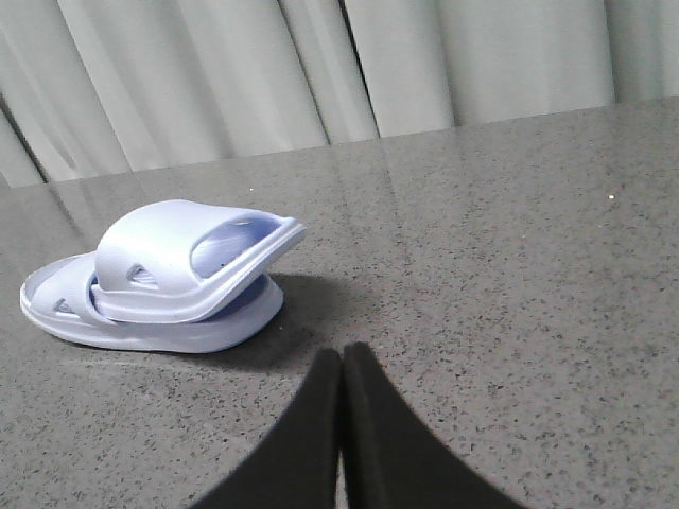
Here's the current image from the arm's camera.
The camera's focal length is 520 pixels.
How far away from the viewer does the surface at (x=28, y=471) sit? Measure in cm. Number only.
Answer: 30.3
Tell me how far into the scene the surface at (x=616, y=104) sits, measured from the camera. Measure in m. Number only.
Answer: 0.538
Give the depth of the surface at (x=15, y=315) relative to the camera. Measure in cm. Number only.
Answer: 49.9
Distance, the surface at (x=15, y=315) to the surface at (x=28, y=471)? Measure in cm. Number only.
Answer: 24.3
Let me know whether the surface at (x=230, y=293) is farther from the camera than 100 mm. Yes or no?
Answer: yes
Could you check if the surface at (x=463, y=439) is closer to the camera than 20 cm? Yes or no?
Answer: no
